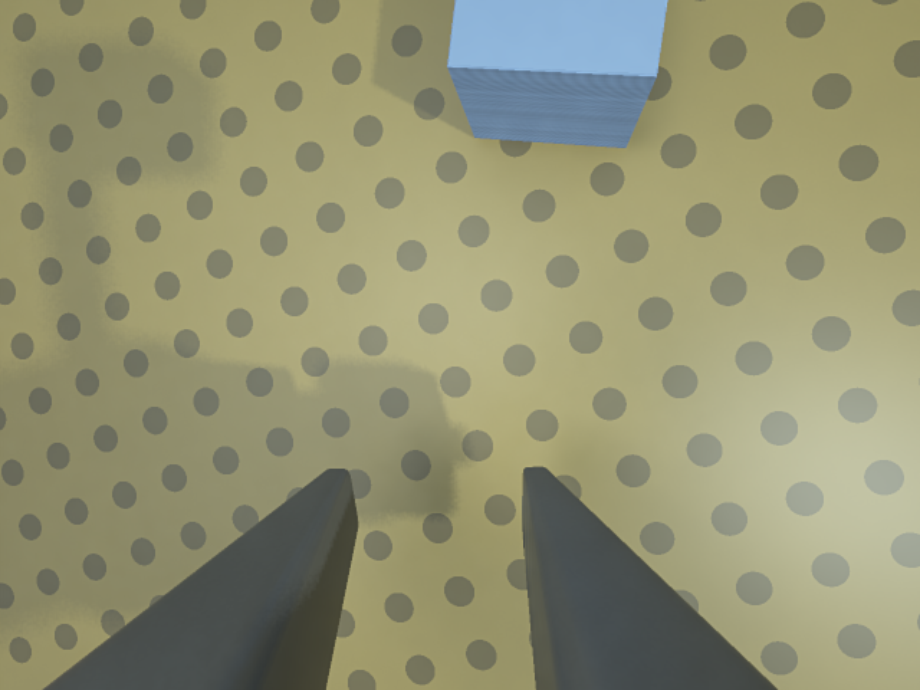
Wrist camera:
1. Up or down in the image to point at the block?
Up
2. Up or down in the image to point at the point at x=35, y=240?
Up
3. What's the approach-axis offset to the point at x=873, y=452 from the fingertips (inches)? No need to be exact.
1 inch
4. The block — left of the gripper or not?
No
5. Determine whether the point at x=358, y=442 is positioned to the right of the gripper in the frame.
No
6. how far ahead of the gripper tips is the point at x=35, y=240 along its axis
I need it in inches. No need to be exact.
4 inches
7. How far must you still advance to be level with the point at x=358, y=442 (inches)? No need to be exact.
2 inches
